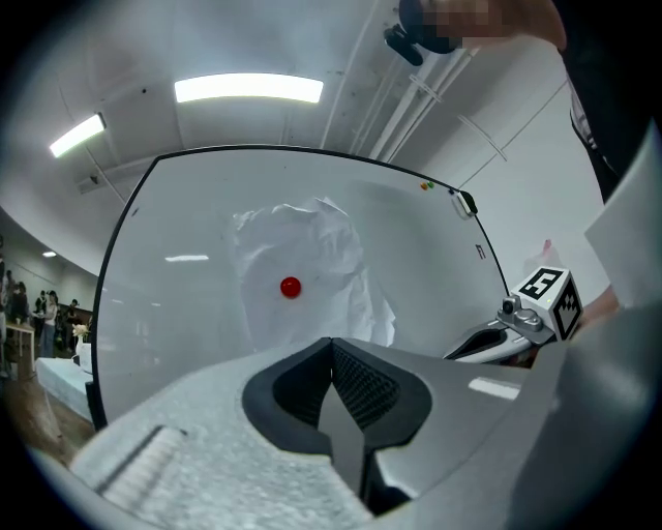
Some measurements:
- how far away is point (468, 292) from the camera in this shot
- 33.8 centimeters
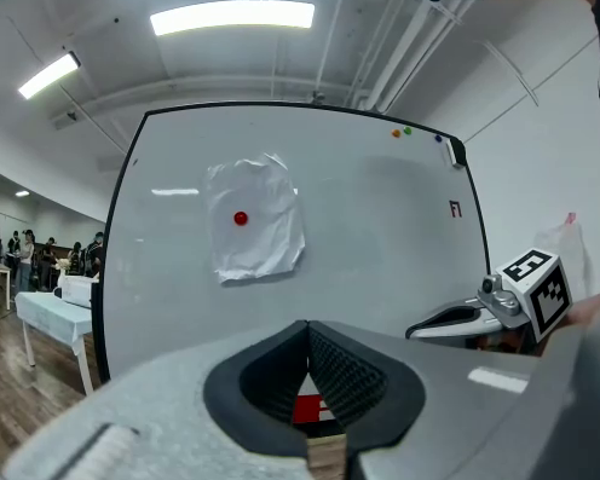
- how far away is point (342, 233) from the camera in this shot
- 43.5 centimeters
